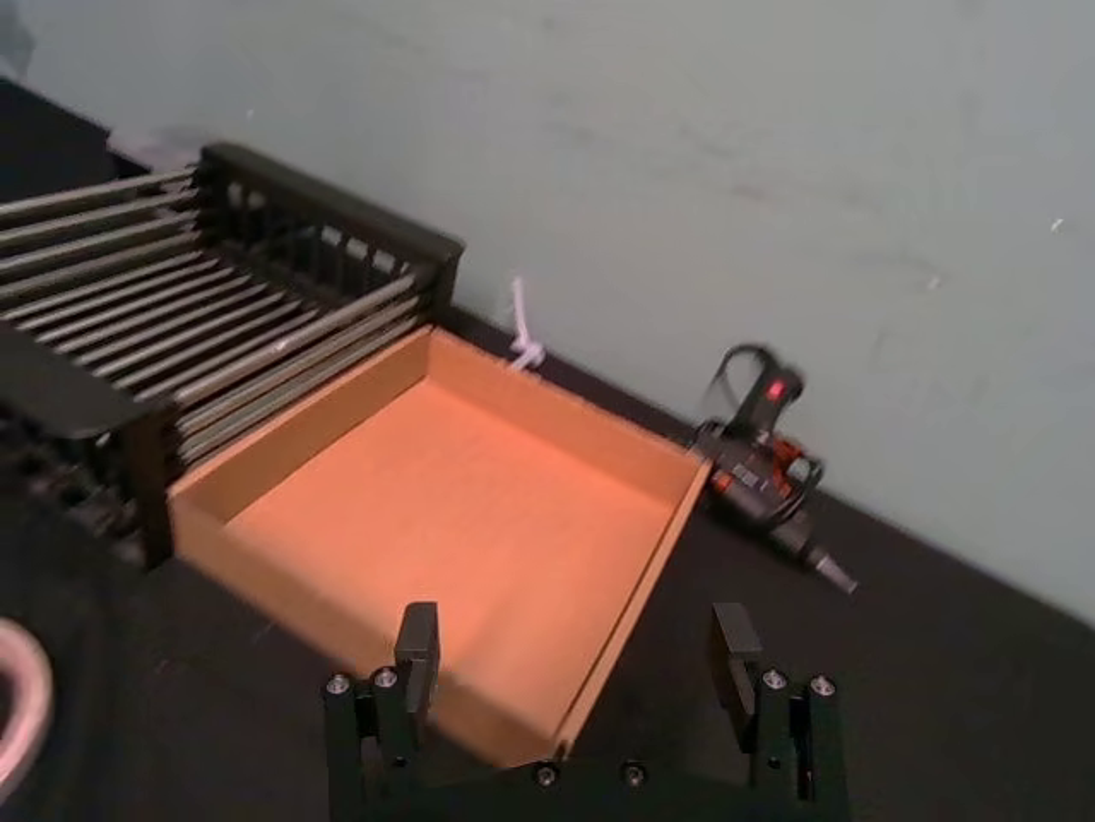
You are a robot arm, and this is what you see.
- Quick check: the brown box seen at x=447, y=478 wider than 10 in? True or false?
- False.
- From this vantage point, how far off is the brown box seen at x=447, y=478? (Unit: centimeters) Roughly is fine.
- 39 cm.
